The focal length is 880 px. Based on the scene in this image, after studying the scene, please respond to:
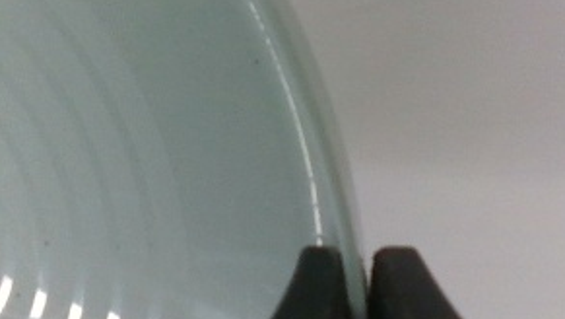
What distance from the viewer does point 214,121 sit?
0.482 feet

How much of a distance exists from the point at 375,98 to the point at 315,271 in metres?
0.133

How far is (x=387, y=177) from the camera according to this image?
24.0 cm

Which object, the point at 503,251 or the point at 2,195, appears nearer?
the point at 2,195

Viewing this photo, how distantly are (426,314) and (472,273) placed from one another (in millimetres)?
141

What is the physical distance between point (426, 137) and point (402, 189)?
1.6cm

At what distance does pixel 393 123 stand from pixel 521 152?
1.36 inches

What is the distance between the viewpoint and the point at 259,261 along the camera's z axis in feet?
0.496

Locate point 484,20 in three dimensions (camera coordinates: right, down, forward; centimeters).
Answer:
(5.3, -3.6, 22.6)

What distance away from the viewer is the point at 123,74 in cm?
14.9

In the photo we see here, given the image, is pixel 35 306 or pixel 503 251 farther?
pixel 503 251

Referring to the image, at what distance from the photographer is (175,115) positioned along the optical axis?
148 millimetres

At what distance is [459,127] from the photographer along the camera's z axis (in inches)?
9.13

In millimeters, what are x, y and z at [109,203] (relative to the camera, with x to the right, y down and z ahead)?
(-30, 8, 158)

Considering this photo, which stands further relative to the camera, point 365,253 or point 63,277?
point 365,253

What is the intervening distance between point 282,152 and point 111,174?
3.0cm

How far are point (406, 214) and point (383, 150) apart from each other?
1.8cm

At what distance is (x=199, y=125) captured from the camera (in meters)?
0.148

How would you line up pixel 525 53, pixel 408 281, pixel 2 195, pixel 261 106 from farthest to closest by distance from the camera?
pixel 525 53 → pixel 2 195 → pixel 261 106 → pixel 408 281

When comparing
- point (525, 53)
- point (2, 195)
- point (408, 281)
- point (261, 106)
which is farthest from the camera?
point (525, 53)

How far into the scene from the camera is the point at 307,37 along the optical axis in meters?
0.243

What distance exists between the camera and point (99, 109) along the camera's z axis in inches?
6.00

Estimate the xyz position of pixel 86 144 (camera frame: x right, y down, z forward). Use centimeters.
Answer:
(-3.4, -0.3, 15.5)
